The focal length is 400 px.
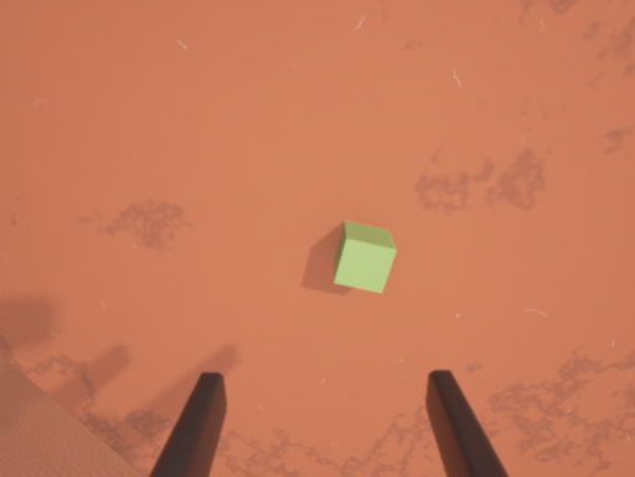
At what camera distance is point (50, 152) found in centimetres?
21.7

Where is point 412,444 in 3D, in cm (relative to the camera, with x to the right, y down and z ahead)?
(7.0, 15.2, 29.9)

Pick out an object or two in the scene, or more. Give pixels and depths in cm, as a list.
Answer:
- cube (364,256): 20.9 cm

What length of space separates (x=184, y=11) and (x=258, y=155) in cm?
7.5

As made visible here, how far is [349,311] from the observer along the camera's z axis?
0.832ft

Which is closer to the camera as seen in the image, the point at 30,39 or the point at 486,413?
the point at 30,39

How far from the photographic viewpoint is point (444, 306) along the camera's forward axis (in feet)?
0.824

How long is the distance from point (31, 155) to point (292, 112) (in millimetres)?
144

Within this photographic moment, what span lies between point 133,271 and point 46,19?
0.136 m

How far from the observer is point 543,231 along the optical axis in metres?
0.230

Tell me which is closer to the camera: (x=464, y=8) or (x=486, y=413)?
(x=464, y=8)

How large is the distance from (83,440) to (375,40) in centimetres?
180.9

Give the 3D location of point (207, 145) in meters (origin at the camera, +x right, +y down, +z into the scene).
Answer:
(-0.058, -0.049, 0.214)

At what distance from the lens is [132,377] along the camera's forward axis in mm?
278

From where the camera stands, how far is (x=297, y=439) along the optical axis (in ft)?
0.980

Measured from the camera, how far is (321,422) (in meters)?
0.292

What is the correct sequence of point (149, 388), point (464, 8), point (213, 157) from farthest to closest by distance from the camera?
point (149, 388) > point (213, 157) > point (464, 8)

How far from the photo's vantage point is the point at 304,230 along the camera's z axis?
0.763 ft
